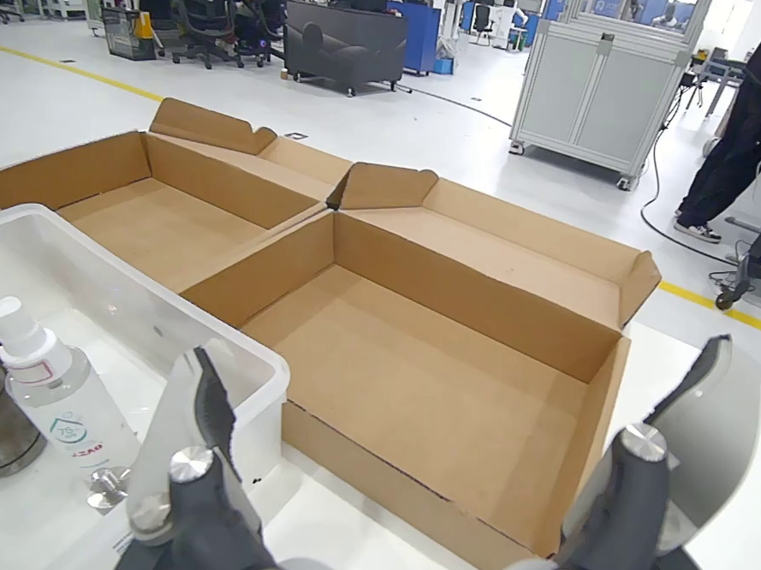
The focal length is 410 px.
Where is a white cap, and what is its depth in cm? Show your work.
Location: (33, 355)
Edges: (3, 364), (41, 327)
Span in the image = √((41 - 3)² + (364 - 327)²) = 53 px
Physical span ≈ 2.5 cm
Distance = focal length × physical span / span in the image = 410 × 2.5 / 53 = 19.3 cm
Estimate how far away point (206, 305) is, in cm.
34.2
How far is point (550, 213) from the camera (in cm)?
213.6
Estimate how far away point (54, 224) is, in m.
0.310
